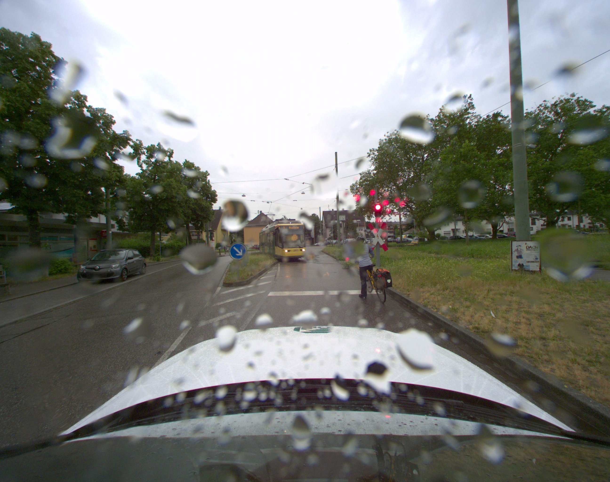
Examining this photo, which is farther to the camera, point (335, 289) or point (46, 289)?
point (46, 289)

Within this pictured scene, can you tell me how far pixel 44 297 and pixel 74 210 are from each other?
12.1 metres

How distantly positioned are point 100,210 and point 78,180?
11.6ft

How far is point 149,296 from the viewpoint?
7411 mm

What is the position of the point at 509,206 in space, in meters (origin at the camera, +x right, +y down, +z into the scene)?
(25.75, -4.28, 29.38)

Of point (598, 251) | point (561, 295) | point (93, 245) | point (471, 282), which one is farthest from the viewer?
point (93, 245)

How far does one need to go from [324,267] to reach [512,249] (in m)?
7.93

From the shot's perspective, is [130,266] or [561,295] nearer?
[561,295]

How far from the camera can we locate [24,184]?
39.9 ft

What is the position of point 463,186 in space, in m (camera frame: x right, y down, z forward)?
(14.20, -4.80, 21.06)

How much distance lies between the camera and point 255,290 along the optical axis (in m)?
8.75

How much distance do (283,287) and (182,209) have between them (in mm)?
22142

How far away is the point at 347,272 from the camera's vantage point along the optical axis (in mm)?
10398

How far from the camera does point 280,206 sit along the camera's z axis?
30.1ft

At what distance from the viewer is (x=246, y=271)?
35.1 feet

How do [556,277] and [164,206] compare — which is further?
[164,206]

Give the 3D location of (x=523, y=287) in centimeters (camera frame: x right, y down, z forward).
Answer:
(533, 118, 568)

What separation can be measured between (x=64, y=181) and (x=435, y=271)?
787 inches

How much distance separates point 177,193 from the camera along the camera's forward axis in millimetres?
22124

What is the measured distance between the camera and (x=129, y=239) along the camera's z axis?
105 ft

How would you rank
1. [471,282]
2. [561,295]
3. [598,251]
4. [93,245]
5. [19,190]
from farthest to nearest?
[93,245]
[19,190]
[598,251]
[471,282]
[561,295]

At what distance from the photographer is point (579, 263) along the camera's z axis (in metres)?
9.22

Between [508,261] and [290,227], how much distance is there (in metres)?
13.5
